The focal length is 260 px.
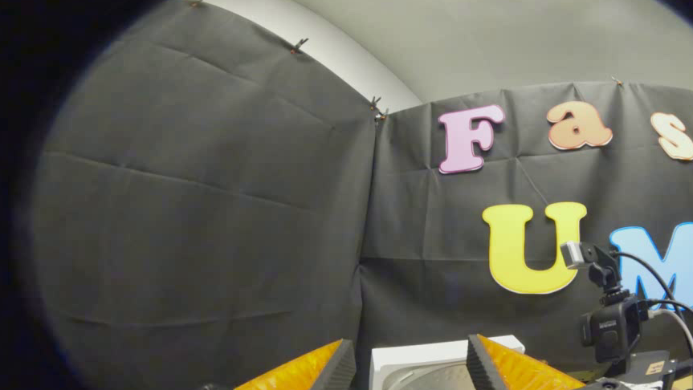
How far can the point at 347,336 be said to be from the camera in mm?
867

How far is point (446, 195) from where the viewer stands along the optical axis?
93.8 centimetres

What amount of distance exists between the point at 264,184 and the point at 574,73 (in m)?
2.770

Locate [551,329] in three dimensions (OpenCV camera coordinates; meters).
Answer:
(0.598, 0.451, 0.482)

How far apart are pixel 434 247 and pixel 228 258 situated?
27.58 inches

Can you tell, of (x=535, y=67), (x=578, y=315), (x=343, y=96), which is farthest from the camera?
(x=535, y=67)

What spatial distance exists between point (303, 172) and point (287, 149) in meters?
0.114

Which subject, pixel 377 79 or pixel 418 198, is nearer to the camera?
pixel 418 198

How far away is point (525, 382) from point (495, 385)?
0.048 feet

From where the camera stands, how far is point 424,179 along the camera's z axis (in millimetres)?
1034

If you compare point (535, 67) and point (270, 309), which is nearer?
point (270, 309)

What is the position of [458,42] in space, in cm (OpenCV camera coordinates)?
(86.8, -164.3, 179.7)

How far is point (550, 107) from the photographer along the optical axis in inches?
29.49

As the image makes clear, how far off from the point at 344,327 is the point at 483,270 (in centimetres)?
58.2

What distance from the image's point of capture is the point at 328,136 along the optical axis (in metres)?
1.059

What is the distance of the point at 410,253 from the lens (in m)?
0.928

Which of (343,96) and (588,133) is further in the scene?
(343,96)

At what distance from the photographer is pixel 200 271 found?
0.587 meters

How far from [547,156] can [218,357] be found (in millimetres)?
1307

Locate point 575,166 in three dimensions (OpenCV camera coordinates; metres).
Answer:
(0.760, -0.151, 0.617)

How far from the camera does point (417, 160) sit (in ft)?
3.606

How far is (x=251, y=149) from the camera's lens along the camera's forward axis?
78.4 centimetres

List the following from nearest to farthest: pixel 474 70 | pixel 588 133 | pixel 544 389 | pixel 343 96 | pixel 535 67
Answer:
pixel 544 389, pixel 588 133, pixel 343 96, pixel 535 67, pixel 474 70
